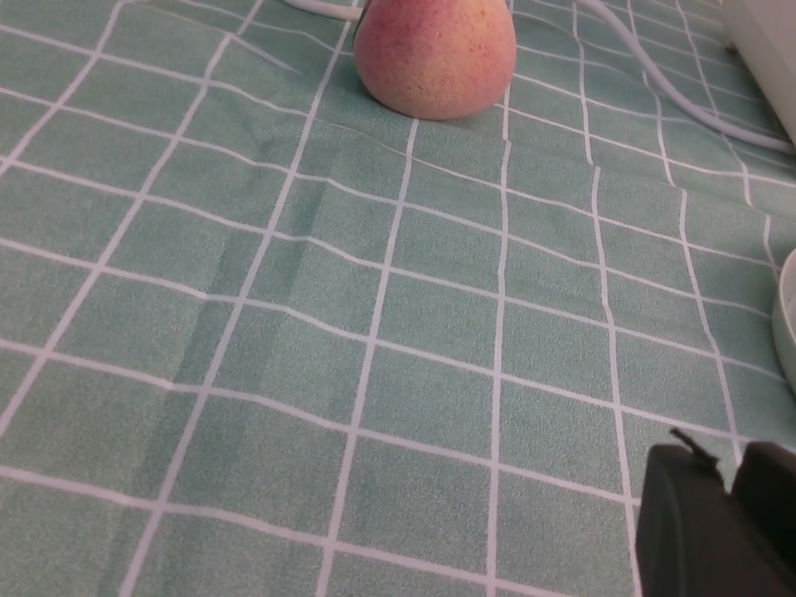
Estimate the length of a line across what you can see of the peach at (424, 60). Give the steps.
Real span: about 7.5 cm
Endpoints: (355, 60), (515, 60)
Apparent span = 515 - 355 = 160 px
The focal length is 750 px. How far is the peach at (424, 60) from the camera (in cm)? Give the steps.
Depth = focal length * real span / apparent span = 750 * 7.5 / 160 = 35.2 cm
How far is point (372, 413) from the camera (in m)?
0.24
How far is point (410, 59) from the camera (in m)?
0.33
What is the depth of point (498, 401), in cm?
26.0
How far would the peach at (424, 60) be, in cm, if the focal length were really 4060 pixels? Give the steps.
Depth = focal length * real span / apparent span = 4060 * 7.5 / 160 = 190.3 cm
